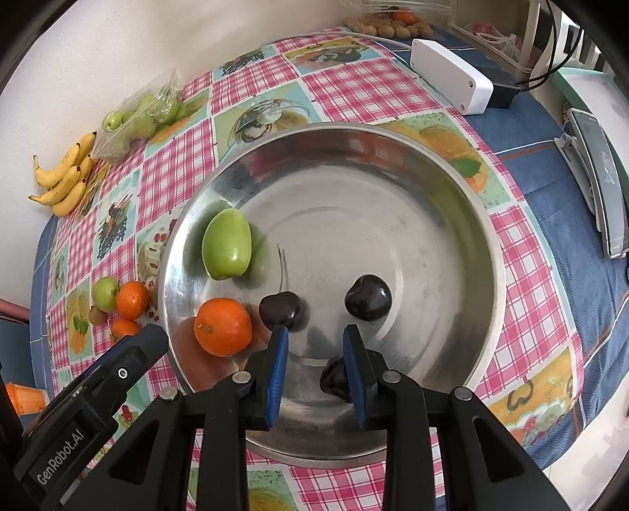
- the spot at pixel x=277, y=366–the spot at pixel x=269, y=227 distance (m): 0.122
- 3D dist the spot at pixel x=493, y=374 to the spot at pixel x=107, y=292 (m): 0.343
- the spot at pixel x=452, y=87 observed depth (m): 0.164
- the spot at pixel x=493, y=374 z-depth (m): 0.119
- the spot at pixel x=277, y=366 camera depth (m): 0.087
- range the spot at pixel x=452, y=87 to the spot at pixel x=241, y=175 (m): 0.232
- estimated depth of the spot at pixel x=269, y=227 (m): 0.184
